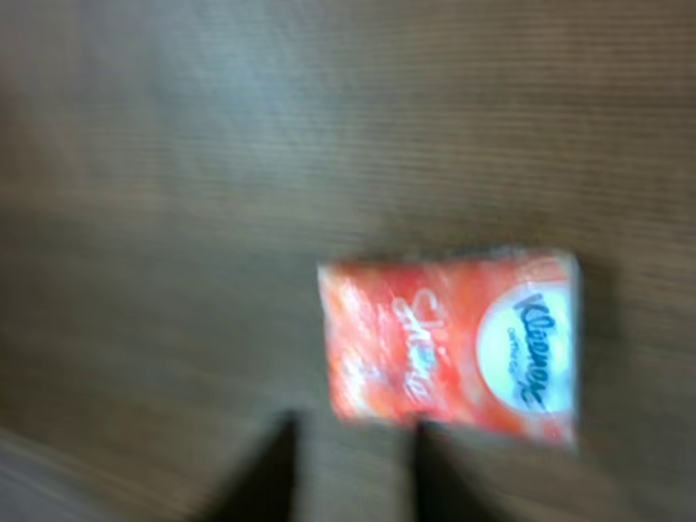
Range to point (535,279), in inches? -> Point (535,279) sits 4.9 inches from the camera.
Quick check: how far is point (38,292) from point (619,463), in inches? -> Going straight from point (38,292) to point (619,463) covers 10.7 inches.
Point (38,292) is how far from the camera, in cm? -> Point (38,292) appears at a camera distance of 24.6 centimeters.
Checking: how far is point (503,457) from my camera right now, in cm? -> The distance between the lens and point (503,457) is 16.6 centimeters.
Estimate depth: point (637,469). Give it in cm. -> The estimated depth of point (637,469) from the camera is 14.9 centimeters.
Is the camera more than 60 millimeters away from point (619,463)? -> Yes
